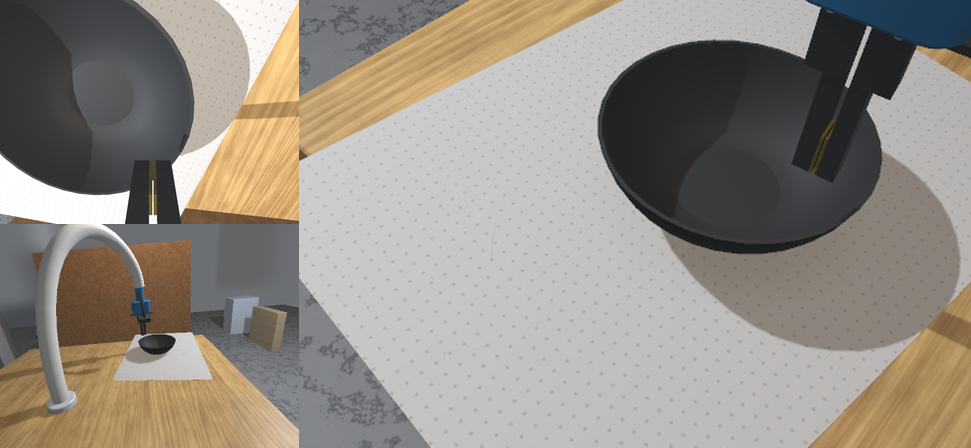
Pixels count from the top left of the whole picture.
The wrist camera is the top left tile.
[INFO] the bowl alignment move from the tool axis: left: 7.4 centimeters, up: 3.6 centimeters
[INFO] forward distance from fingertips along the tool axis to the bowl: 8.6 centimeters
